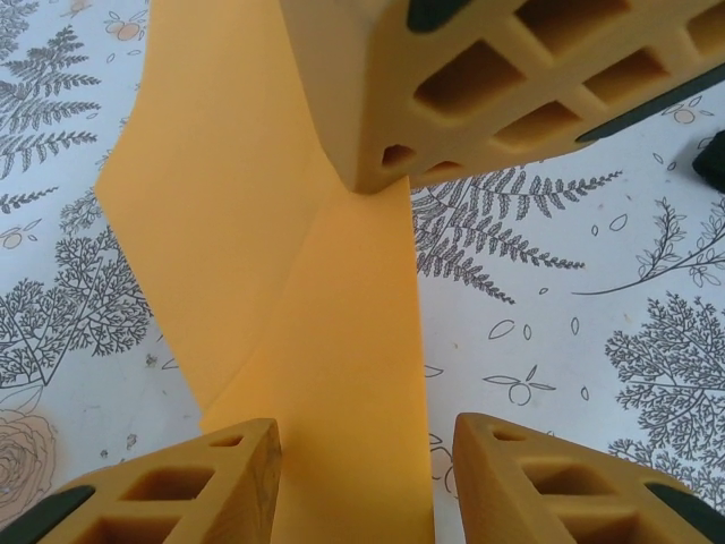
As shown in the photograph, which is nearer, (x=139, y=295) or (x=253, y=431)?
(x=253, y=431)

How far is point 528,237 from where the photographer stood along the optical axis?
0.523 ft

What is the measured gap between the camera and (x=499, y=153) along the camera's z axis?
0.217 ft

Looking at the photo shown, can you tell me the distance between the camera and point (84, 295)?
0.17 metres

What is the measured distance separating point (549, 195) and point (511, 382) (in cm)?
7.2

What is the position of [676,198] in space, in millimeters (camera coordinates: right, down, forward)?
(115, -26, 160)

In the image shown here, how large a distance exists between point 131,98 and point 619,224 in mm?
218

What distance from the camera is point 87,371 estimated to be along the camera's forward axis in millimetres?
154

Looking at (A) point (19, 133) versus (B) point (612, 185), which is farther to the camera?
(A) point (19, 133)

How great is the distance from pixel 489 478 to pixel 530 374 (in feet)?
0.25

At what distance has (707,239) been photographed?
0.15m

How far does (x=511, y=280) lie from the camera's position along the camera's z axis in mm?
153

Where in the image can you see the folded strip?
(339, 341)

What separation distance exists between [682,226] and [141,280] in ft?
0.64

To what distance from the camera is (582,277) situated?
0.15 meters

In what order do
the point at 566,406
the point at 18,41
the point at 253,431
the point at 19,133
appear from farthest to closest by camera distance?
1. the point at 18,41
2. the point at 19,133
3. the point at 566,406
4. the point at 253,431

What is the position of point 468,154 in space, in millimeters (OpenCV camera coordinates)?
(16, -17, 64)

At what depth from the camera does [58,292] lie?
0.555ft
